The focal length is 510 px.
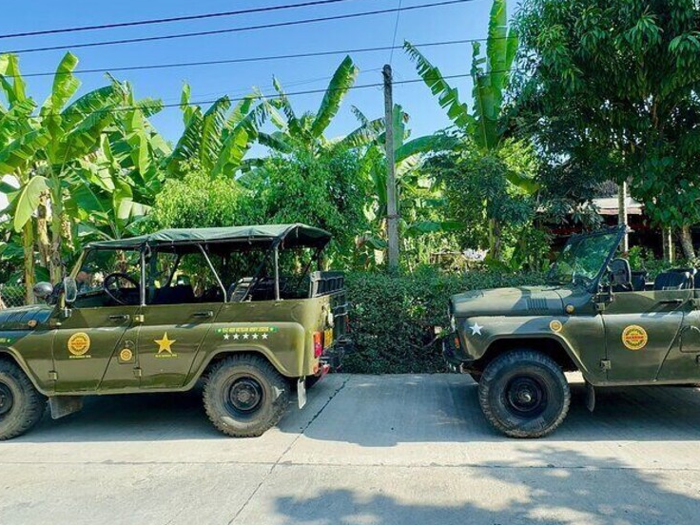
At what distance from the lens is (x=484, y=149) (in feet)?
33.0

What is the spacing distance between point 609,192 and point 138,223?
13.3 m

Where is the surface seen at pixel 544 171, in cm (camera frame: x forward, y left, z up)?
(921, -350, 164)

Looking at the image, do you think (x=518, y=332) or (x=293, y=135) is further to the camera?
(x=293, y=135)

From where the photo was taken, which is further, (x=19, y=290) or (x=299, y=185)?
(x=19, y=290)

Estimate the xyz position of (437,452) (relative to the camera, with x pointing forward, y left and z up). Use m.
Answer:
(4.70, -0.81, -1.75)

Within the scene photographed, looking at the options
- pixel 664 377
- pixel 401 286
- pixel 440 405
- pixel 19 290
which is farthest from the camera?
pixel 19 290

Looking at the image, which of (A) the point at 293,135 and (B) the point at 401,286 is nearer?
(B) the point at 401,286

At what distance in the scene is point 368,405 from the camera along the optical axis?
6206 mm

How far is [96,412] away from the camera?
6.39 m

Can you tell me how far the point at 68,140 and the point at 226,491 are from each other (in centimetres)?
801

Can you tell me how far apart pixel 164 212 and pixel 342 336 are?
4.00m

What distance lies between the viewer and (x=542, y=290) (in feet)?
17.7

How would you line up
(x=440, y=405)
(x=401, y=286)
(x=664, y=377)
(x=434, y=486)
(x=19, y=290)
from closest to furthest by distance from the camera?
1. (x=434, y=486)
2. (x=664, y=377)
3. (x=440, y=405)
4. (x=401, y=286)
5. (x=19, y=290)

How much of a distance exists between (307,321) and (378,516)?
2.14 metres

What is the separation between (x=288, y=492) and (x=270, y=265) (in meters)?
4.11

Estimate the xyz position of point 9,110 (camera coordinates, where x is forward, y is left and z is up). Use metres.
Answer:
(9.67, 6.63, 2.96)

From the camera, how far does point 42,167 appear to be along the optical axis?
10.7 meters

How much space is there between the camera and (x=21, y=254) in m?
12.4

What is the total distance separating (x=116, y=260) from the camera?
1069 centimetres

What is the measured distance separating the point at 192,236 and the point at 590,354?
420cm

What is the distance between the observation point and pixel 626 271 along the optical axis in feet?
15.5

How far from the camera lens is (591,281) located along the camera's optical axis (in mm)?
5153
